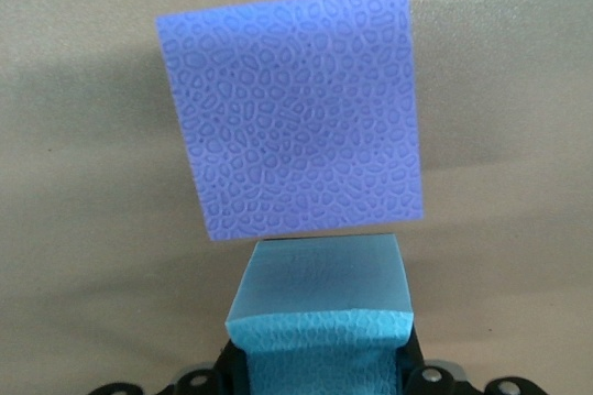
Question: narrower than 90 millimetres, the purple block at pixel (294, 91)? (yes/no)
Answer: yes

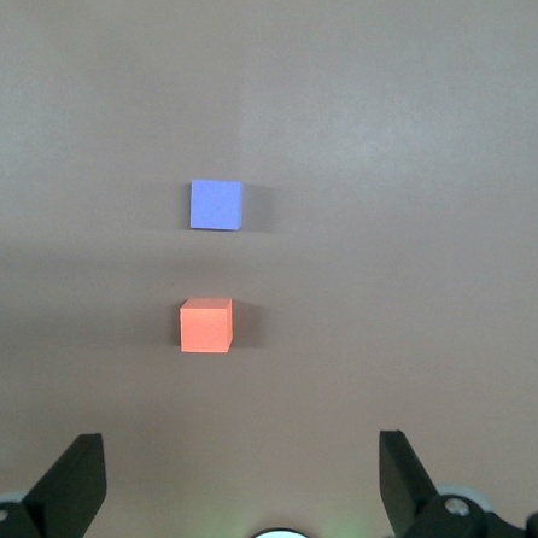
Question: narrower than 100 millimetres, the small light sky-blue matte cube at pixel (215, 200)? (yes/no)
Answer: yes

